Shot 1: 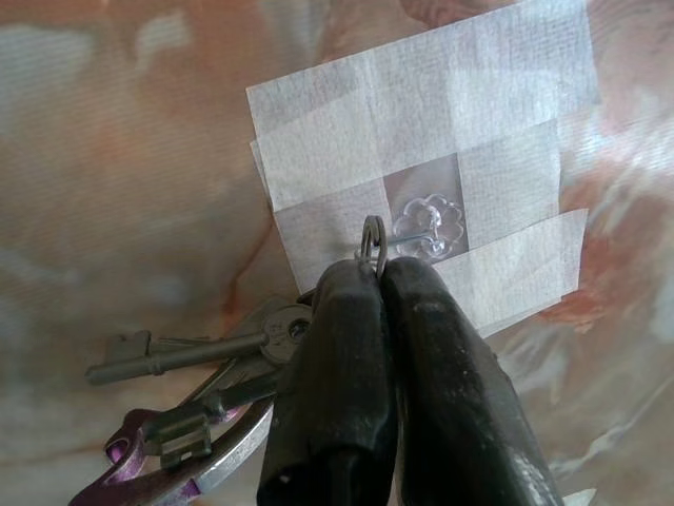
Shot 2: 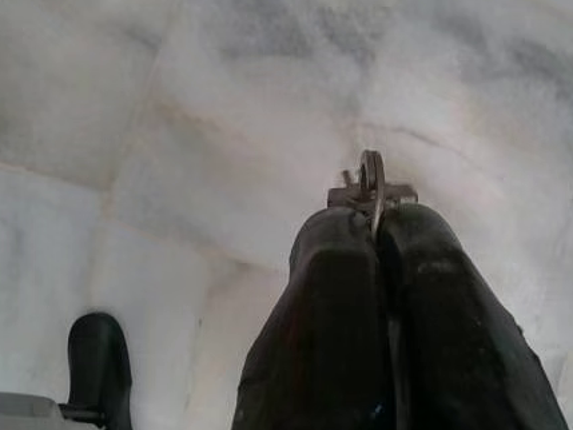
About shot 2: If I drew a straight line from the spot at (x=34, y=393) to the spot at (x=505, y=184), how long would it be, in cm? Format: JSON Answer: {"result_cm": 64.6}
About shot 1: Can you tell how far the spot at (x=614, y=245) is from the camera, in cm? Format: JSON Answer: {"result_cm": 16.7}
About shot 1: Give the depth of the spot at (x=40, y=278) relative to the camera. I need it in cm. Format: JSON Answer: {"result_cm": 12.8}
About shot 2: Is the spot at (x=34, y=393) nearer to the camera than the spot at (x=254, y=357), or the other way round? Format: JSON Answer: {"result": "spot at (x=254, y=357)"}
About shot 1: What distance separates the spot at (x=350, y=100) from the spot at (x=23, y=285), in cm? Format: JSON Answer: {"result_cm": 11.3}
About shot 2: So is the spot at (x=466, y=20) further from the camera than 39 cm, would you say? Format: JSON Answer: {"result": true}
